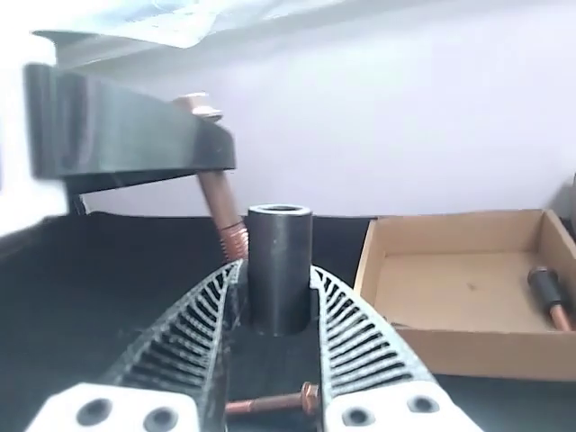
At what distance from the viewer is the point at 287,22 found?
440mm

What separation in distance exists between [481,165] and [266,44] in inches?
10.41

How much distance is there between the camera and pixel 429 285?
349 millimetres

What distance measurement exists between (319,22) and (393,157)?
16.3cm

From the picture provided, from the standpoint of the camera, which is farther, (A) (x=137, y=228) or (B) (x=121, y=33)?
(A) (x=137, y=228)

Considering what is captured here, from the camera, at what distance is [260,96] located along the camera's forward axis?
1.614 ft

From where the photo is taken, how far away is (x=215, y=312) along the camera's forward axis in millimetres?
108

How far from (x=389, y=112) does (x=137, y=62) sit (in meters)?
0.34

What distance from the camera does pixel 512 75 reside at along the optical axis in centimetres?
37.5

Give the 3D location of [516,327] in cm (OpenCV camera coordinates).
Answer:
(16.1, 8.2, 28.6)

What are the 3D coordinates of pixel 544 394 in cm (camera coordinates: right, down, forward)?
(15.3, 10.9, 24.1)

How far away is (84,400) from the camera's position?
7.5cm

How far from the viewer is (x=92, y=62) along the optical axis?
0.57 metres

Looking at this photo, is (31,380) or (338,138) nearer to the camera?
(31,380)

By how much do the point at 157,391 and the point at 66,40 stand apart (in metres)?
0.59

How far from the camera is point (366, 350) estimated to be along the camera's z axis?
93 millimetres

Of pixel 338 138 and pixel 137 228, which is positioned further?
pixel 137 228
